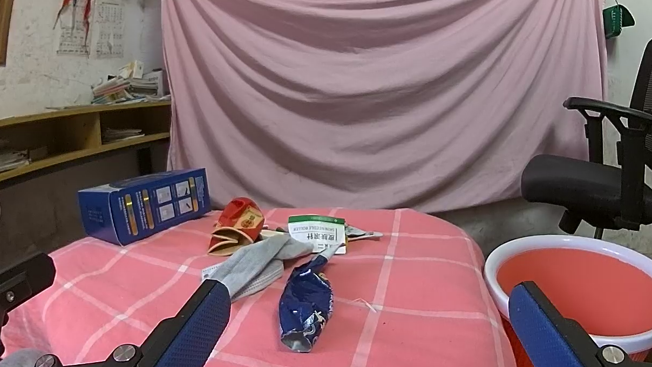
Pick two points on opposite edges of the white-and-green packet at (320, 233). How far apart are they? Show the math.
Actual size ≈ 6.9 cm
Edge pixels: (288, 232), (345, 235)
Size in the image = √((345 − 288)² + (235 − 232)²) = 57 px
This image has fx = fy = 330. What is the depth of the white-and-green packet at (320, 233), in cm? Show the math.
Distance = focal length × actual size ÷ size in the image = 330 × 6.9 ÷ 57 = 39.9 cm
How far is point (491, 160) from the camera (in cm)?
117.0
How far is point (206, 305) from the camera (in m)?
0.090
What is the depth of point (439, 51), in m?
1.106
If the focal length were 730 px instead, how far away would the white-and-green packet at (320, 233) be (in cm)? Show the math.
Distance = focal length × actual size ÷ size in the image = 730 × 6.9 ÷ 57 = 88.4 cm
